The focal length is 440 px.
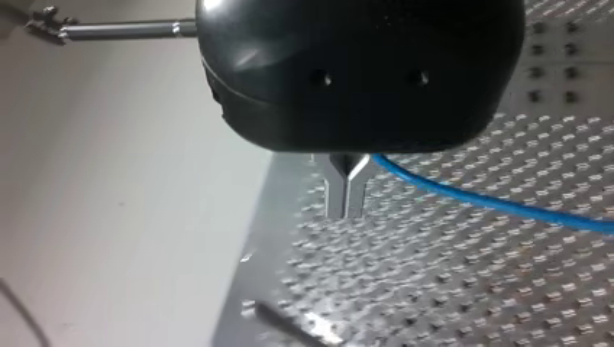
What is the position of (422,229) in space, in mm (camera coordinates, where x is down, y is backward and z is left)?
(38, -393, -98)

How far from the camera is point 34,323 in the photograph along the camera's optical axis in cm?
47.3

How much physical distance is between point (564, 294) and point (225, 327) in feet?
0.930

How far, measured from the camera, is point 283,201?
1.481 feet

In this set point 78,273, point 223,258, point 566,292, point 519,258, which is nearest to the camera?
point 566,292

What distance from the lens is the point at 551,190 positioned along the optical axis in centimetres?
37.7

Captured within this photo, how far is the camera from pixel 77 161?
1.894ft

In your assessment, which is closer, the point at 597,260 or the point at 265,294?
the point at 597,260

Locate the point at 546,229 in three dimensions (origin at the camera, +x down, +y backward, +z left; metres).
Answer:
(0.035, -0.362, -0.192)

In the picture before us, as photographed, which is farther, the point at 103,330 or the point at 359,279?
the point at 103,330

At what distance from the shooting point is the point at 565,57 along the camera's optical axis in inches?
17.10

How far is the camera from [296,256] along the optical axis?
16.44 inches

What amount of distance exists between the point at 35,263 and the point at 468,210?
48.0 centimetres

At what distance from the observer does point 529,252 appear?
35.7cm

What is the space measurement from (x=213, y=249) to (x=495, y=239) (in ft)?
0.877

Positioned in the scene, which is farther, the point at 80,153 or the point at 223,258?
the point at 80,153

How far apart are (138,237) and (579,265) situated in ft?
1.391

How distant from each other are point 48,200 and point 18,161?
0.347ft

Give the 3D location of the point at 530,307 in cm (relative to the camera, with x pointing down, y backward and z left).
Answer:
(9.2, -33.8, -16.7)

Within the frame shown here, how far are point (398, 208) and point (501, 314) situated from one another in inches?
4.83

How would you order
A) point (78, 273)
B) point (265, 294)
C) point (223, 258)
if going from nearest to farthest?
point (265, 294) → point (223, 258) → point (78, 273)

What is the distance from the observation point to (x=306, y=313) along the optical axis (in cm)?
38.9

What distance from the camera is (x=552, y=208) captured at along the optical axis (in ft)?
1.208
